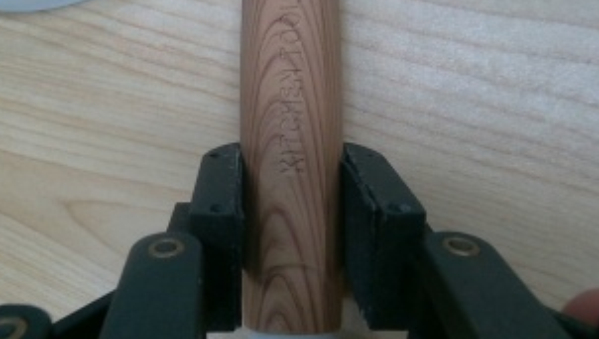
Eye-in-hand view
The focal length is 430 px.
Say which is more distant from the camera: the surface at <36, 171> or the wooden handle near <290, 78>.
As for the surface at <36, 171> and the wooden handle near <290, 78>, the farther away is the surface at <36, 171>.
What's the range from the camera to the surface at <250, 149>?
Along the camera's viewing axis, the surface at <250, 149> is 9.0 centimeters out.
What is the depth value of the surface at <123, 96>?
In this image, the depth of the surface at <123, 96> is roughly 12.6 centimeters.
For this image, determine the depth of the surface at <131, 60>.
From the lens, the surface at <131, 60> is about 12.6 centimeters away.
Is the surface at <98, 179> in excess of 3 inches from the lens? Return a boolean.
true
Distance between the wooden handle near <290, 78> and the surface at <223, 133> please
Between the wooden handle near <290, 78> and the surface at <223, 133>, the distance is 3.9 centimeters.
